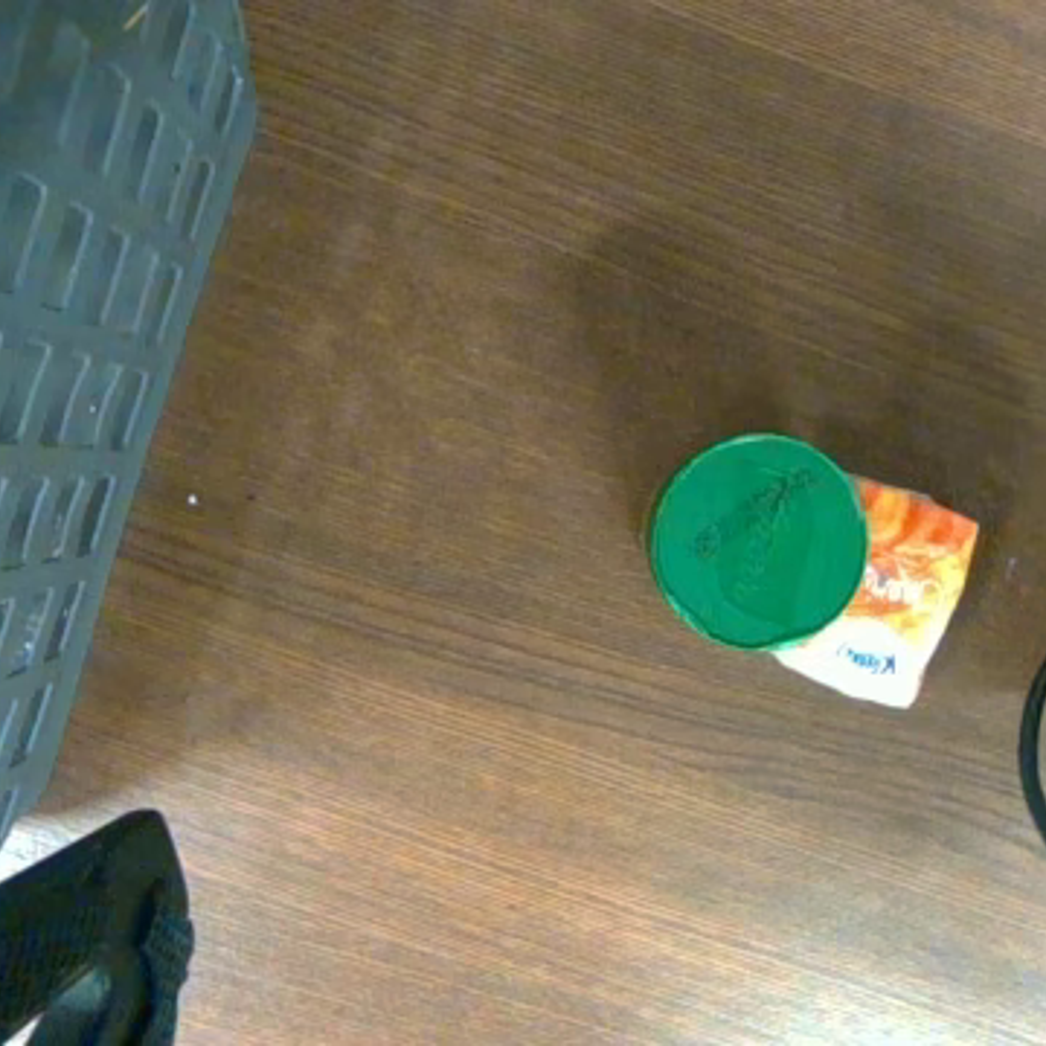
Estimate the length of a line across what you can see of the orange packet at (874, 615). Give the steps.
True size ≈ 7.6 cm
Edges: (840, 688), (929, 499)
Size in the image = sqrt((929 - 840)^2 + (688 - 499)^2) = 209 px
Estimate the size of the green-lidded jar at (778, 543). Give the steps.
True size ≈ 6.6 cm
Edges: (649, 543), (867, 543)
Size in the image = 867 - 649 = 218 px
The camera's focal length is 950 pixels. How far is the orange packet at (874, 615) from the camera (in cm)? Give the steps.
Depth = focal length * true size / size in the image = 950 * 7.6 / 209 = 34.5 cm
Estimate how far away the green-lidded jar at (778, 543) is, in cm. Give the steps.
Depth = focal length * true size / size in the image = 950 * 6.6 / 218 = 28.8 cm
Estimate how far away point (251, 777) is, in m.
0.361
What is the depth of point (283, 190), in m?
0.359
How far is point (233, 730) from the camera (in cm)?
36.1
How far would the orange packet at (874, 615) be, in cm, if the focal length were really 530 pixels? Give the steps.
Depth = focal length * true size / size in the image = 530 * 7.6 / 209 = 19.3 cm
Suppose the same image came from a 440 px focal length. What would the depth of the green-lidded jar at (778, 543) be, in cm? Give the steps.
Depth = focal length * true size / size in the image = 440 * 6.6 / 218 = 13.3 cm
